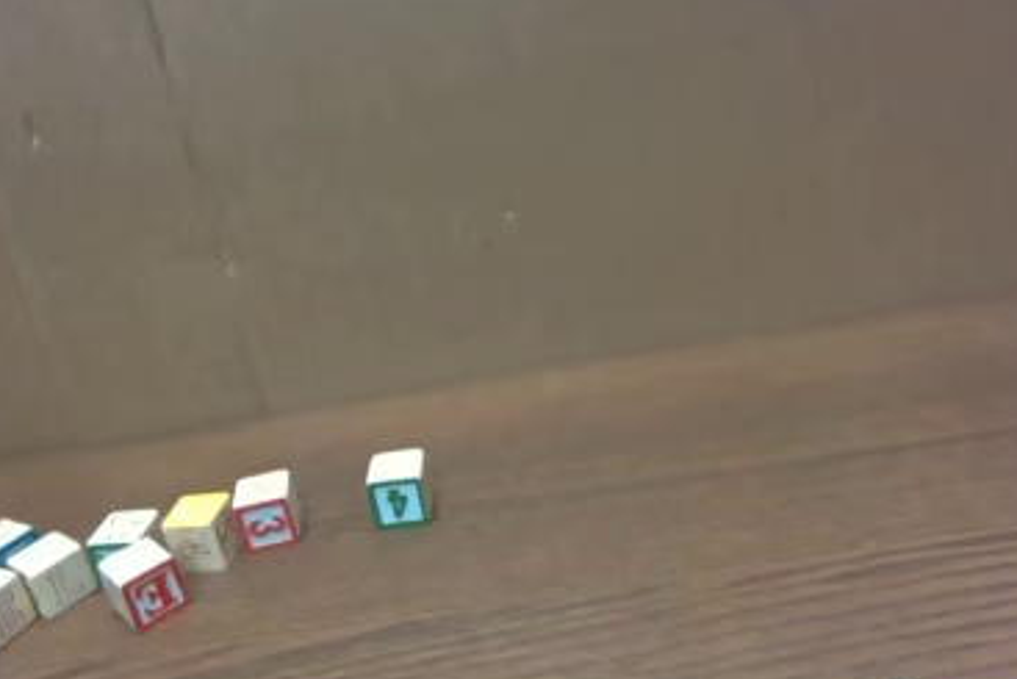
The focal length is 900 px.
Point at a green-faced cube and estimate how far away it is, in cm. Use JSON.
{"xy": [397, 494], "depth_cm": 47.6}
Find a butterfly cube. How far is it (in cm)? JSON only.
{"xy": [139, 569], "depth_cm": 43.9}
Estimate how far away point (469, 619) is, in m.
0.403
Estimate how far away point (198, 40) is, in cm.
54.7
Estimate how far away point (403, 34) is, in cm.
54.2
